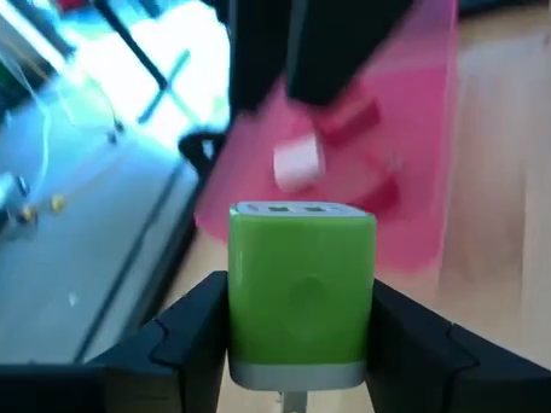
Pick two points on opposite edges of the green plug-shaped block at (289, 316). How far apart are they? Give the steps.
Actual span ≈ 3.1 cm
Opposite edges: (230, 315), (370, 318)
Span in the image = √((370 − 230)² + (318 − 315)²) = 140 px
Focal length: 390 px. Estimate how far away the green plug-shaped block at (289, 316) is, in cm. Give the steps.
Depth = focal length × actual span ÷ span in the image = 390 × 3.1 ÷ 140 = 8.6 cm
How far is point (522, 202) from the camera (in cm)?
26.9
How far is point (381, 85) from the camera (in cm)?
40.9
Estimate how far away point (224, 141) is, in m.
0.460
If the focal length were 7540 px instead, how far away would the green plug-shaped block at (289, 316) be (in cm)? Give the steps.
Depth = focal length × actual span ÷ span in the image = 7540 × 3.1 ÷ 140 = 167.0 cm
